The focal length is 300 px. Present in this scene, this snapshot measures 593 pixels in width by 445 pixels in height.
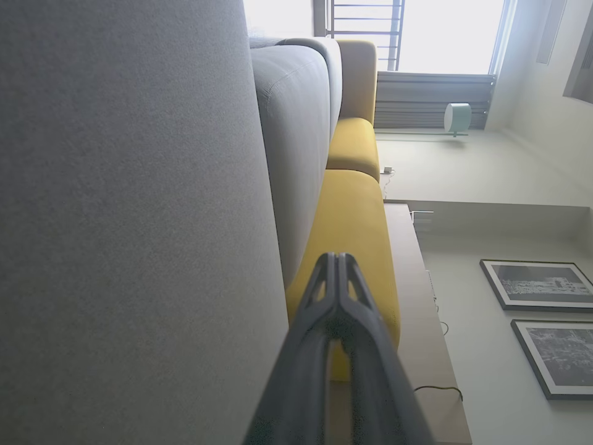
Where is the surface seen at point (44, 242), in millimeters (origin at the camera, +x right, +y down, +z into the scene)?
(-109, 9, 142)

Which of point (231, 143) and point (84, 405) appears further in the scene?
point (231, 143)

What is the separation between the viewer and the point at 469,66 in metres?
3.34

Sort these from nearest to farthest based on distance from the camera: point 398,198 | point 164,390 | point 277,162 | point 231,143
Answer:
1. point 164,390
2. point 231,143
3. point 277,162
4. point 398,198

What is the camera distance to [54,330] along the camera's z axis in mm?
147

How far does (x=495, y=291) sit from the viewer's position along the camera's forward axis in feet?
5.35

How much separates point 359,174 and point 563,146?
212.1 cm

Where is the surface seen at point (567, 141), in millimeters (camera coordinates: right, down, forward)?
(2319, -704, 2291)

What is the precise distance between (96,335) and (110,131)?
10.9 centimetres

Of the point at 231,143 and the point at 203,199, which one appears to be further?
the point at 231,143

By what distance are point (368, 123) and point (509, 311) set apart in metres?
1.90

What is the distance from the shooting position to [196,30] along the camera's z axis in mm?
253

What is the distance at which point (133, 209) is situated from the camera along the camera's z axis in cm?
18.9

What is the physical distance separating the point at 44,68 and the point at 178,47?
11.2cm

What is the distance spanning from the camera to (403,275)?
141.6 centimetres

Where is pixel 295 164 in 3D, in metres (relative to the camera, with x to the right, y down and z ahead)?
(0.000, -0.139, 0.738)

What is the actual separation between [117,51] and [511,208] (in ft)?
7.97

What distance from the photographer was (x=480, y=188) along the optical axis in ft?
7.13

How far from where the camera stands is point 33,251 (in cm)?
13.7

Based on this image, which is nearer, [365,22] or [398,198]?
[398,198]

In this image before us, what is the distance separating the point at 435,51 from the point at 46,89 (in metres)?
4.13

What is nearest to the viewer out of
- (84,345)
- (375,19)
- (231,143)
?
(84,345)

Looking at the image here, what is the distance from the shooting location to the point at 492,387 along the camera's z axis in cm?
116.6
